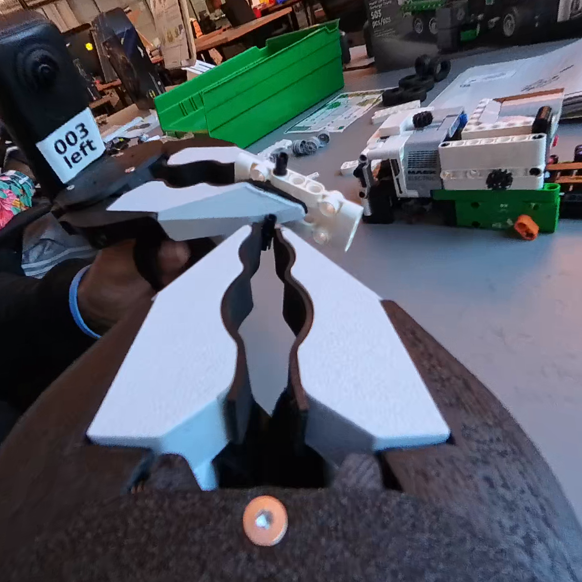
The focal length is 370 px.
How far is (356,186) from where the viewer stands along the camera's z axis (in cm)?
36.3

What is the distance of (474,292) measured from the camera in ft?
0.73

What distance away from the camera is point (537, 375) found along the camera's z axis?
178 mm

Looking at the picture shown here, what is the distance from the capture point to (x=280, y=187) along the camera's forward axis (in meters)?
0.15

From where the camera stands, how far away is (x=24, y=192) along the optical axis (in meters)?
0.93

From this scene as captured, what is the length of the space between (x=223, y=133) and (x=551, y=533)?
22.16 inches

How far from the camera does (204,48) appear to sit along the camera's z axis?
3.07 metres

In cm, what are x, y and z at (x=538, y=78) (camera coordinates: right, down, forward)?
(25.7, -22.5, 38.2)

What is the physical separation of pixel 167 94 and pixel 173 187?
0.59 meters

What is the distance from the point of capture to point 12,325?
30.2cm

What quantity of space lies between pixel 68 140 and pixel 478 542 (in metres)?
0.25

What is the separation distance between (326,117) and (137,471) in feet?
1.88

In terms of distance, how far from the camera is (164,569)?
4.7cm

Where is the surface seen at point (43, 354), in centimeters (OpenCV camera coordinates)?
(-21.2, 5.2, 30.5)

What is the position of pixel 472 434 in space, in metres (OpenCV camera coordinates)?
(0.031, 0.024, 0.068)

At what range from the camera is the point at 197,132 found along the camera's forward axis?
546mm
